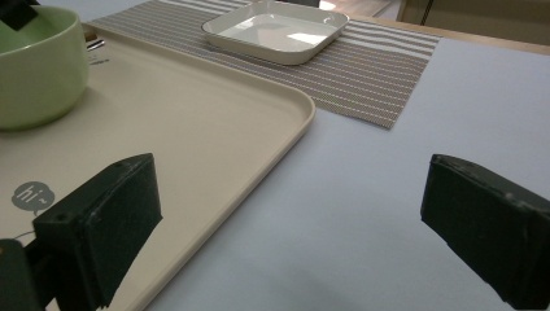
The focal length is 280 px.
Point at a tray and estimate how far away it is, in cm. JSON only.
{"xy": [271, 30], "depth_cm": 37.7}
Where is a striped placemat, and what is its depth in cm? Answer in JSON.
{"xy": [359, 77], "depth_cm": 28.6}
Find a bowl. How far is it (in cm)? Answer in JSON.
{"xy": [43, 49], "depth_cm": 19.3}
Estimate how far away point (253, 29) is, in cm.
38.0
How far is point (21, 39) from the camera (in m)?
0.26
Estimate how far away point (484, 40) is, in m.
0.41
